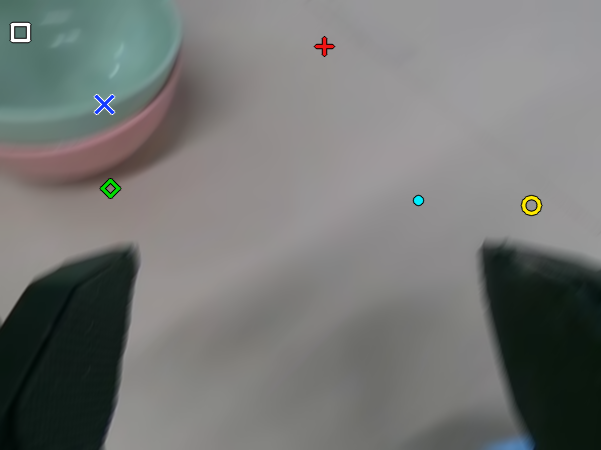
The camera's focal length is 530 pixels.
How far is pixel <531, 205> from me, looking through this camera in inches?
about 13.5 inches
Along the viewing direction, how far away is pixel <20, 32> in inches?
about 11.1 inches
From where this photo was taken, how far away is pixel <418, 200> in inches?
about 12.7 inches
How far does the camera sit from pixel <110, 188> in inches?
about 11.1 inches
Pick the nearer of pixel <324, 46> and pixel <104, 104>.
pixel <104, 104>
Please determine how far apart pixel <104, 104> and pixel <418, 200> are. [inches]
about 7.5 inches
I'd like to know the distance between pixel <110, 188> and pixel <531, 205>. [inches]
about 10.2 inches
